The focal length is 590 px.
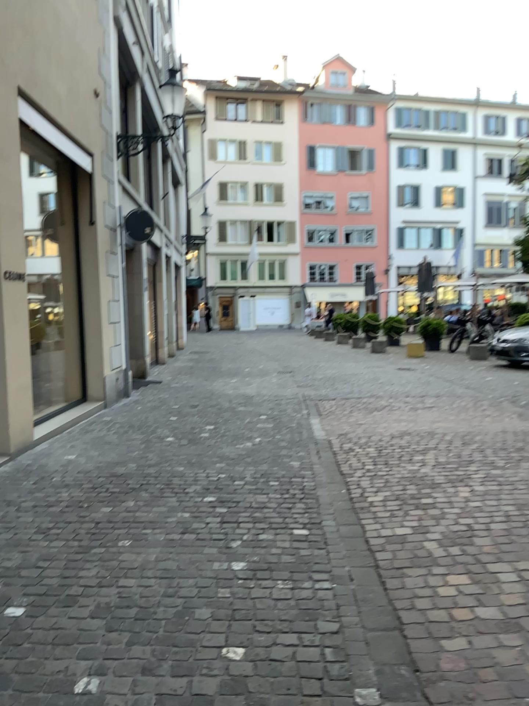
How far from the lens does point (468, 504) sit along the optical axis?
150 inches

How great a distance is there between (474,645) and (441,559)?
0.76 m

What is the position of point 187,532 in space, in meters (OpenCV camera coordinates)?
(-0.45, 1.11, 3.49)

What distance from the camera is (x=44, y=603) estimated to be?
264 cm

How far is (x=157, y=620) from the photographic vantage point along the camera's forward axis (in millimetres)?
2498

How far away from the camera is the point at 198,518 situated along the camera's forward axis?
3.73 metres

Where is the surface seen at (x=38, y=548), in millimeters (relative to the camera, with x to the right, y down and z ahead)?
(-1248, 1129, 3254)

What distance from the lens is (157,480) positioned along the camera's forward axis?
178 inches

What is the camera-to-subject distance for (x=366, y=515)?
3.76 meters

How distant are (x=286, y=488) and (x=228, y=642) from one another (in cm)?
208

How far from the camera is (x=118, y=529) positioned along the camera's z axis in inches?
139

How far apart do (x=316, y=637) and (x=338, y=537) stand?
3.49ft

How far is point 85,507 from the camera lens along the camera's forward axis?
3.91 meters

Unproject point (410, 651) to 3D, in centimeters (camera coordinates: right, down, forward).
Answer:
(57, 118, 227)

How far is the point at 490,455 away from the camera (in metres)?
4.80
